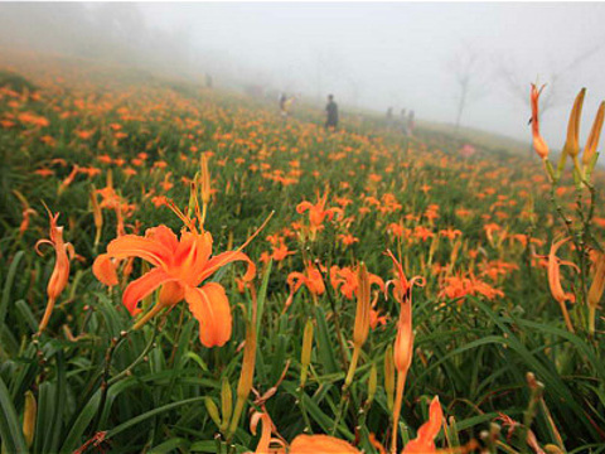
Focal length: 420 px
What's your best estimate of how long the orange flower bud @ (574,126) is?
Options: 1.6cm | 0.8cm | 3.4cm | 7.1cm
Answer: 7.1cm
What's the actual width across the orange flower bud @ (574,126)?
Options: 1.3cm | 8.7cm | 4.5cm | 2.4cm
Answer: 1.3cm
how wide the orange daylily flower @ (177,275) is?
Options: 2.2cm | 10.4cm | 22.7cm | 4.7cm
Answer: 10.4cm
what's the real distance the daylily petal @ (139,250) to the orange daylily flower @ (177,275)
Options: 8.6cm | 5.5cm | 3.5cm
Answer: 3.5cm
